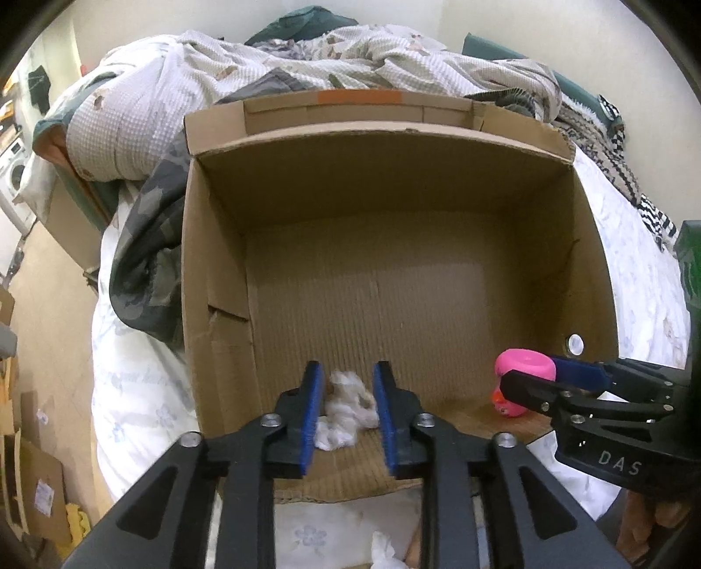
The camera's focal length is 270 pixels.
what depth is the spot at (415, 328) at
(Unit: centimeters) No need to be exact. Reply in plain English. Measured from the camera, the spot at (415, 328) is 21 cm away.
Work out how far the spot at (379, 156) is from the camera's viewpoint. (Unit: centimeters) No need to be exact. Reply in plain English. Seen from the camera, the spot at (379, 156) lies at a depth of 15 cm.
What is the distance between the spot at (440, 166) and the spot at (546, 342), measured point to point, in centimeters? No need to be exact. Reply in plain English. A string stretched from the spot at (440, 166) to the spot at (546, 342) would measure 20 cm.
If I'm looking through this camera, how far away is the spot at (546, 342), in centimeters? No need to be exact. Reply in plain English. The spot at (546, 342) sits 21 cm from the camera.
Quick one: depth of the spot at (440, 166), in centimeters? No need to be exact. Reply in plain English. The range from the camera to the spot at (440, 166) is 16 cm.
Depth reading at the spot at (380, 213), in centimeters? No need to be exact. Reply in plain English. The distance between the lens and the spot at (380, 213) is 23 cm.
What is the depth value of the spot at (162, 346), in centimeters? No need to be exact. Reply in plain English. Relative to the camera, the spot at (162, 346) sits at a depth of 20 cm.
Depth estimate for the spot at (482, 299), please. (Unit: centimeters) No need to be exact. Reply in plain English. The spot at (482, 299) lies at roughly 22 cm from the camera.
